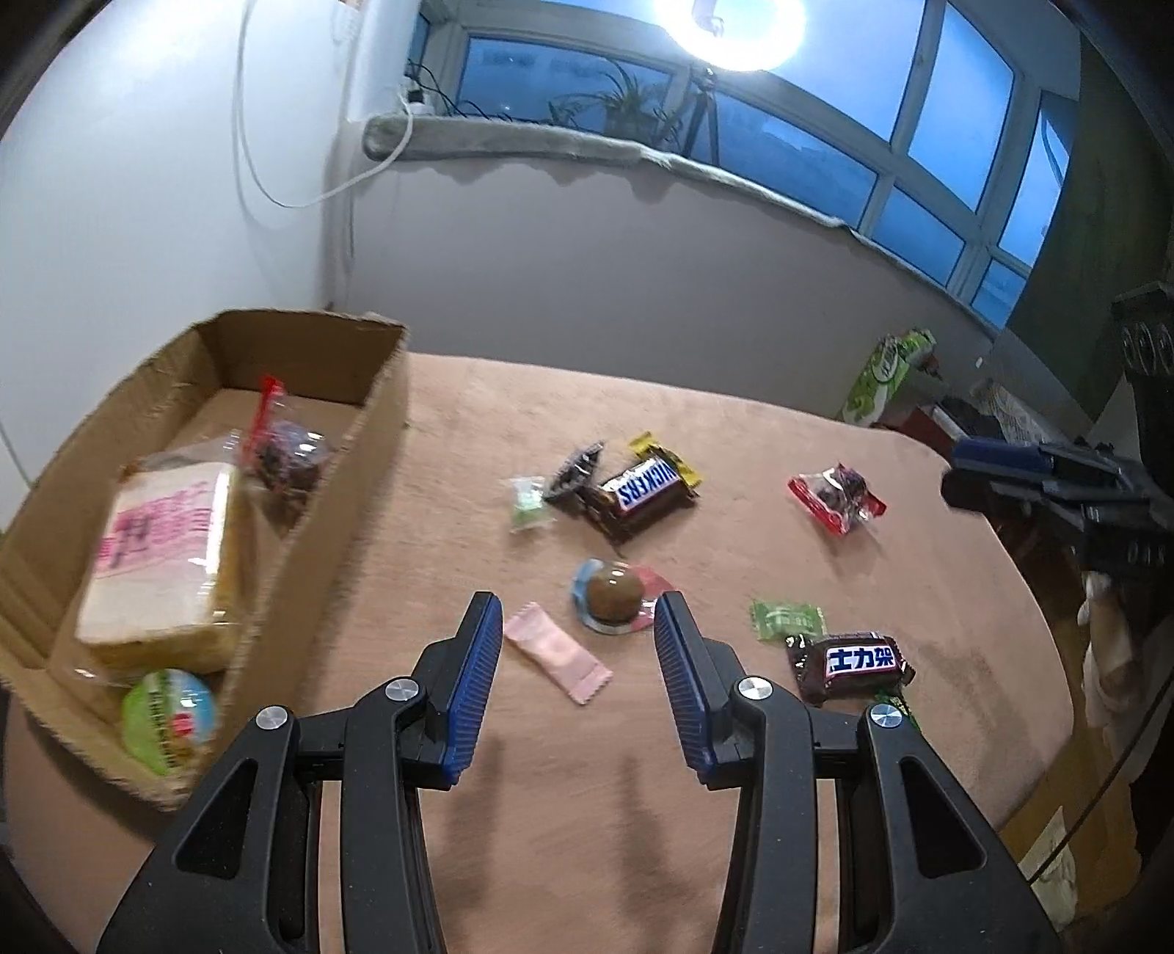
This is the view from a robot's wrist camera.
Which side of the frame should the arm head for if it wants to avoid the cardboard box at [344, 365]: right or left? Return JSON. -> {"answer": "right"}
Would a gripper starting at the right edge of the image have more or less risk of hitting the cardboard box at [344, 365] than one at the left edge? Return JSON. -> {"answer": "less"}
